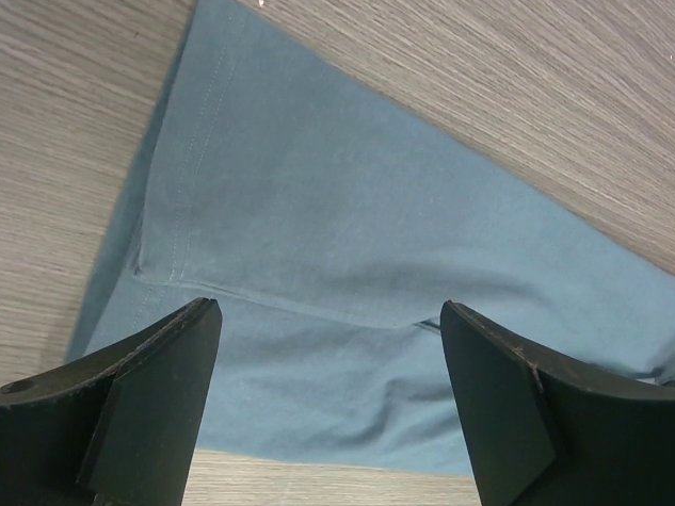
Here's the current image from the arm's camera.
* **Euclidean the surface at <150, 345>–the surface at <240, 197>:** 0.13 metres
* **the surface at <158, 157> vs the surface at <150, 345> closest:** the surface at <150, 345>
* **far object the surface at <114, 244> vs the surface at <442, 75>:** the surface at <442, 75>
